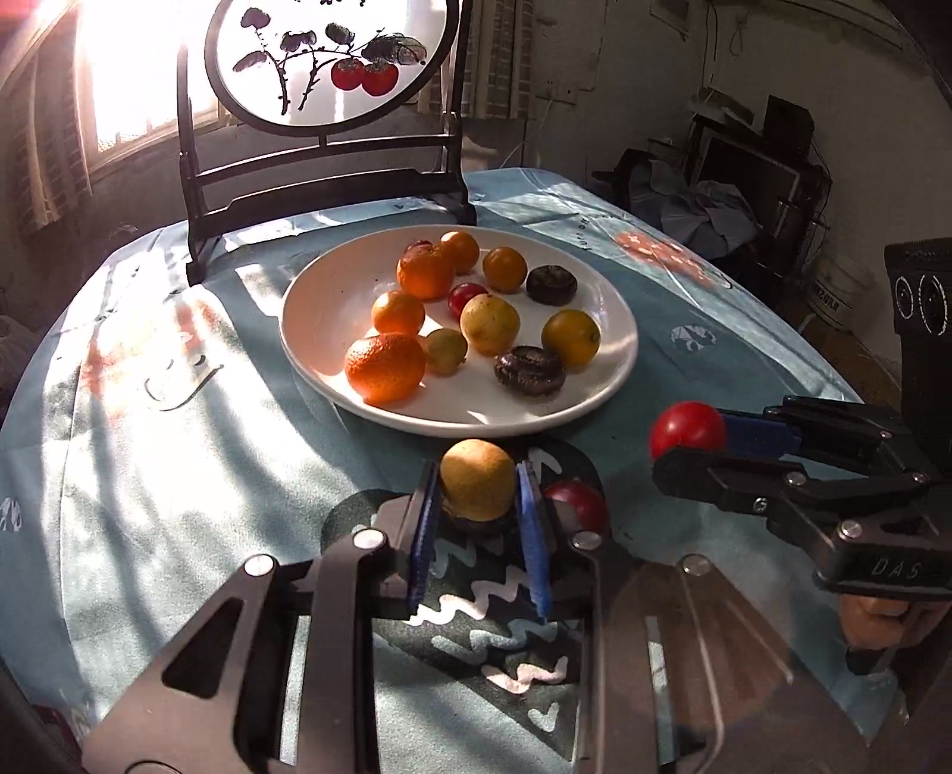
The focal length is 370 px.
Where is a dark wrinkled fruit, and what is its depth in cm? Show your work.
Position in the image: (550, 286)
Edges: (525, 285), (577, 285)
Size in the image = 577 − 525 = 52 px
Real size ≈ 4.4 cm
Depth = focal length × real size ÷ size in the image = 370 × 4.4 ÷ 52 = 31.3 cm
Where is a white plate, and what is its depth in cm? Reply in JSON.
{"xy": [325, 307], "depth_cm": 26.2}
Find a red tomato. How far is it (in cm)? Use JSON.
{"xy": [695, 425], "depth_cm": 10.9}
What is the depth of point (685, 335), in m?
0.28
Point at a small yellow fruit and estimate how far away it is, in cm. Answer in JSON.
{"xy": [477, 474], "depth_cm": 11.0}
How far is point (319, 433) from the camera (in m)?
0.19
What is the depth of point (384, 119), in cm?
82.6
